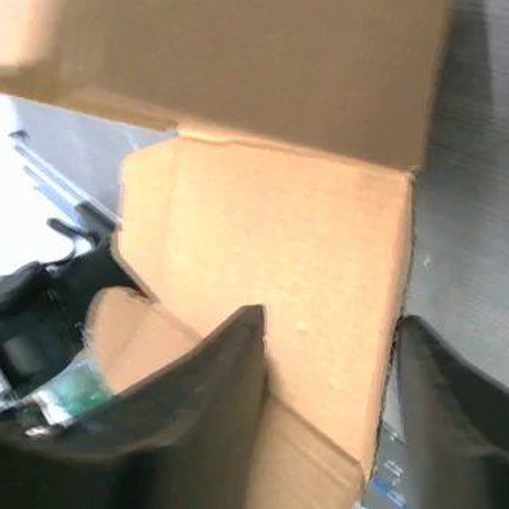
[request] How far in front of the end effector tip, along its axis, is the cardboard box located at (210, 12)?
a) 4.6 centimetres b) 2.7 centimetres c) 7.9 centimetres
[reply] b) 2.7 centimetres
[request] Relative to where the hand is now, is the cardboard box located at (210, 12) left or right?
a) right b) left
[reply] b) left
